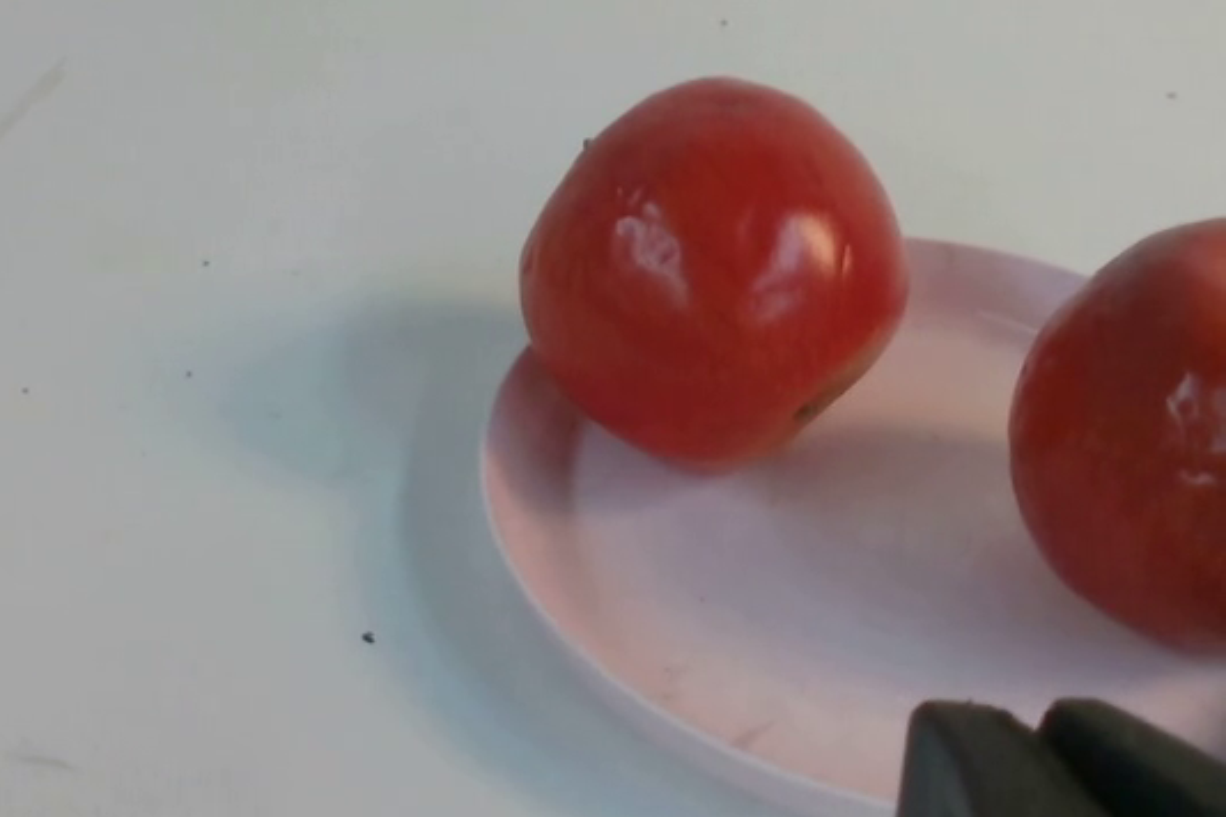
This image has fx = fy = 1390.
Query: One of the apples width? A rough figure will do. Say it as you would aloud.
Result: eight centimetres
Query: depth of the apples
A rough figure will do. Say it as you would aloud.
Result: twenty-seven centimetres
